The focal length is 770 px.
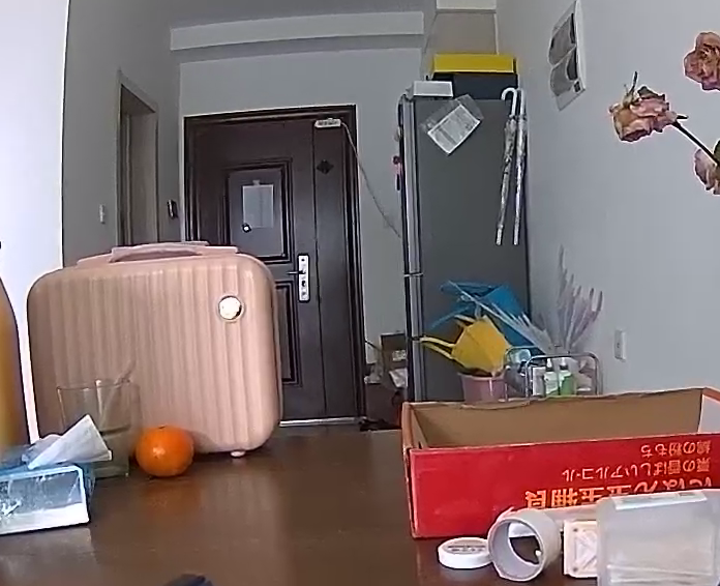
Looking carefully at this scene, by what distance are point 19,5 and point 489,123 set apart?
2.176 meters

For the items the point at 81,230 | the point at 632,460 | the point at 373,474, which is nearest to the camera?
the point at 632,460

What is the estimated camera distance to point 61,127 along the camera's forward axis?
2963mm

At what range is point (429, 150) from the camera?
346.0 cm

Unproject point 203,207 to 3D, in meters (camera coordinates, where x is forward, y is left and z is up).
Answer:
(5.177, 1.068, 0.590)

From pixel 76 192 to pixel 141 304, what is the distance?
252.1 centimetres

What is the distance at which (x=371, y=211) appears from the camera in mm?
5164

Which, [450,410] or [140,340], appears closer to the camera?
[450,410]

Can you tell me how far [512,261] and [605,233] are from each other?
108.7 cm

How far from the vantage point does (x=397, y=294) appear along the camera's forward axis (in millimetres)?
5120

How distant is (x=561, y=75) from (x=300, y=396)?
3099 millimetres

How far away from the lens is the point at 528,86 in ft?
10.848

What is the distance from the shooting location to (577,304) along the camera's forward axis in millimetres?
2728

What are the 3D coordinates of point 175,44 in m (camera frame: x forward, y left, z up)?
(4.869, 1.250, 1.661)

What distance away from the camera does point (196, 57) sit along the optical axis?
504.0cm

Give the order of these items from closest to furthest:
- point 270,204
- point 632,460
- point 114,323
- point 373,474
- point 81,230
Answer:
point 632,460 → point 373,474 → point 114,323 → point 81,230 → point 270,204

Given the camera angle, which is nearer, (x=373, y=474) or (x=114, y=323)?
(x=373, y=474)

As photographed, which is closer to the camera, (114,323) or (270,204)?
(114,323)

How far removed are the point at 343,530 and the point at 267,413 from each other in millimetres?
308

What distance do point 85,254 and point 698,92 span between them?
2.596 m

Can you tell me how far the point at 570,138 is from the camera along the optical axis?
2728 millimetres

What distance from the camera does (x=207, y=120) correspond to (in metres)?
5.170

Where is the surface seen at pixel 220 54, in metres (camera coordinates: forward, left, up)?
(5.049, 0.970, 1.627)
